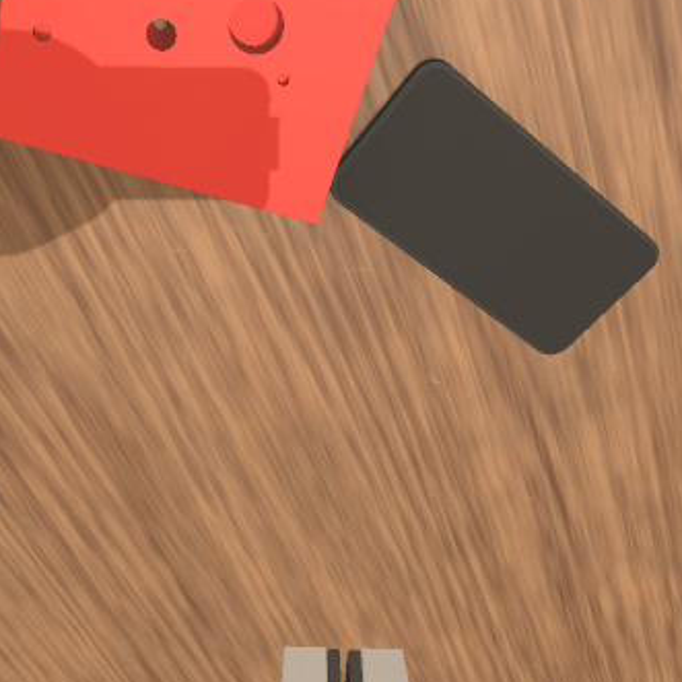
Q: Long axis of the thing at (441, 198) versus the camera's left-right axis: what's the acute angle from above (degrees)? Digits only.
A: 40
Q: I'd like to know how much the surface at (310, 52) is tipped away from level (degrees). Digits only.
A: 0
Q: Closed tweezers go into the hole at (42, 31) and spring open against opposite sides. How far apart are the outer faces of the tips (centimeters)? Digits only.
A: 0.7
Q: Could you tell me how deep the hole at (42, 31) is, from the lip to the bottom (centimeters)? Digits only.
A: 0.4
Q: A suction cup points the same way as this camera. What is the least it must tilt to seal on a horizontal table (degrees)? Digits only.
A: 30
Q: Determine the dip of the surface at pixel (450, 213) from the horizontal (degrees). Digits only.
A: 0
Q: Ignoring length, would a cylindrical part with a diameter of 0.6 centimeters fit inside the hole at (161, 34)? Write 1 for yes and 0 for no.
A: 1
